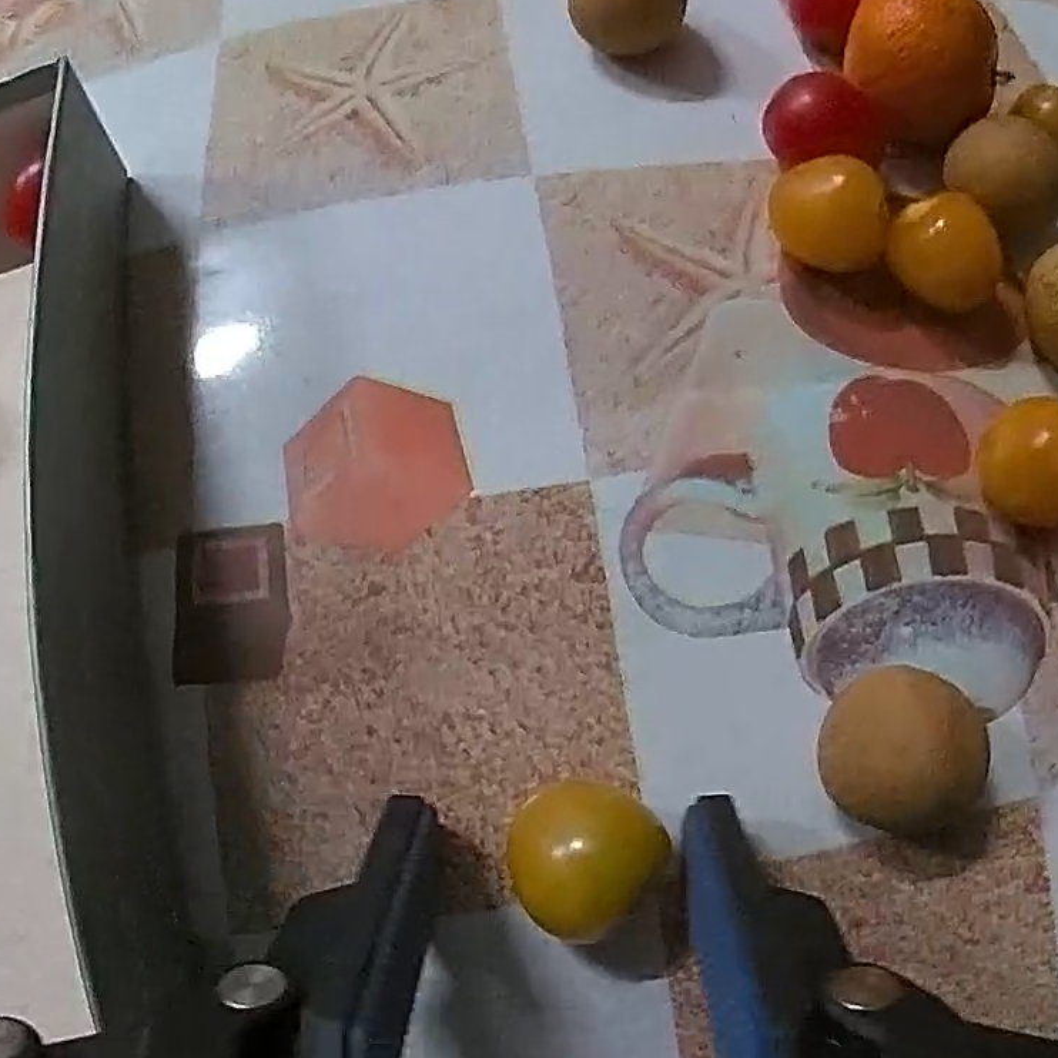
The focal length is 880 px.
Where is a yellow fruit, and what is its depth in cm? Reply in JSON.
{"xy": [588, 846], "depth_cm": 11.0}
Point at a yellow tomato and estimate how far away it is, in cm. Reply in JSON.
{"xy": [824, 210], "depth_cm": 13.7}
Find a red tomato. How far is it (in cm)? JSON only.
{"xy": [817, 113], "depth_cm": 14.0}
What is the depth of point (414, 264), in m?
0.150
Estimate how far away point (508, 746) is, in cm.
13.1
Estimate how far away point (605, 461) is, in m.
0.141
